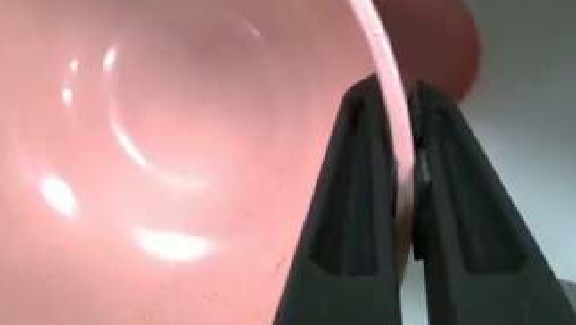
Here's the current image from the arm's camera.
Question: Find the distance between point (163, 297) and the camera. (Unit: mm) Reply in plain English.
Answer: Along the camera's viewing axis, point (163, 297) is 169 millimetres out.

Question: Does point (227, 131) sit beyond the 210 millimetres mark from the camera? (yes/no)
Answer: no

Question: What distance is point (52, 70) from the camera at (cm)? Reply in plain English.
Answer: Measured from the camera, point (52, 70) is 17.1 centimetres away.

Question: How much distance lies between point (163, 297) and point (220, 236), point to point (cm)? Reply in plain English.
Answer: Measured in 3D, the distance from point (163, 297) to point (220, 236) is 2.2 centimetres.

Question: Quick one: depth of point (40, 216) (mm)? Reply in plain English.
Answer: The range from the camera to point (40, 216) is 177 millimetres.

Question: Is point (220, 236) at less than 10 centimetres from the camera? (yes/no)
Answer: no

